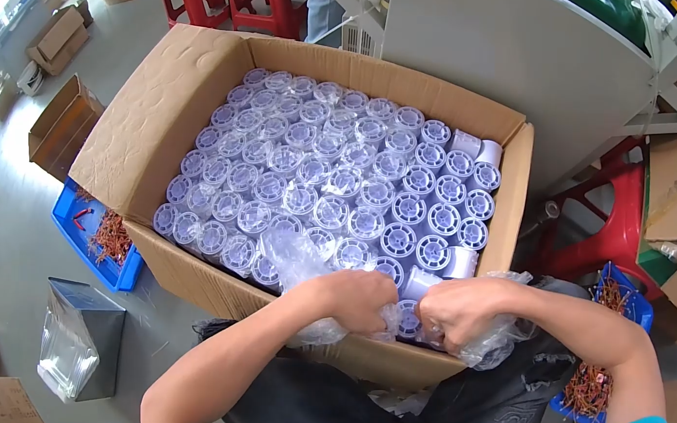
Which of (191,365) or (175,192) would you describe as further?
(175,192)

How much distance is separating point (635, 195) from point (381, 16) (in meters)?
0.640

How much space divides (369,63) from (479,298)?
423 mm

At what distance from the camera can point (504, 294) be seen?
27.0cm

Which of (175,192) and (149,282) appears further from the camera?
(149,282)

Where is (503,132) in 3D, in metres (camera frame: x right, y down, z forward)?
(0.303, -0.152, 0.486)

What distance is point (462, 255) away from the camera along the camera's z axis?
0.449 m

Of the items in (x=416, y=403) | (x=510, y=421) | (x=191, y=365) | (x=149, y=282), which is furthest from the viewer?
(x=149, y=282)

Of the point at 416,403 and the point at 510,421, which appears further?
the point at 416,403

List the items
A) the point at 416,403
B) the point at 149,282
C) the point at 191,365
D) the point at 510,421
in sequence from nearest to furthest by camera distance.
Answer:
the point at 191,365 < the point at 510,421 < the point at 416,403 < the point at 149,282

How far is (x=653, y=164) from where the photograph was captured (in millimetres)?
342

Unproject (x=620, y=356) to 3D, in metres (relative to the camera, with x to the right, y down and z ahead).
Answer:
(0.330, 0.177, 0.205)

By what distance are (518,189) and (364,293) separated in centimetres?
29.3

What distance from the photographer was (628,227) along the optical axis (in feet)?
1.323

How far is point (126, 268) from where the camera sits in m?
0.736

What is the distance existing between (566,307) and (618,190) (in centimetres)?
47.2

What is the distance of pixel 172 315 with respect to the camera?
0.774 m

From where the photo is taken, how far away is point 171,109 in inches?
17.69

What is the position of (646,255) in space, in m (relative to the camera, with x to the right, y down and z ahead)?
(0.553, 0.078, 0.322)

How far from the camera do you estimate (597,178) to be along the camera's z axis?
0.650m

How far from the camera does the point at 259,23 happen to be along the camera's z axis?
0.990 m

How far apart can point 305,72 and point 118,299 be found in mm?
901

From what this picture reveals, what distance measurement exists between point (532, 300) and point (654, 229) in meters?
0.322
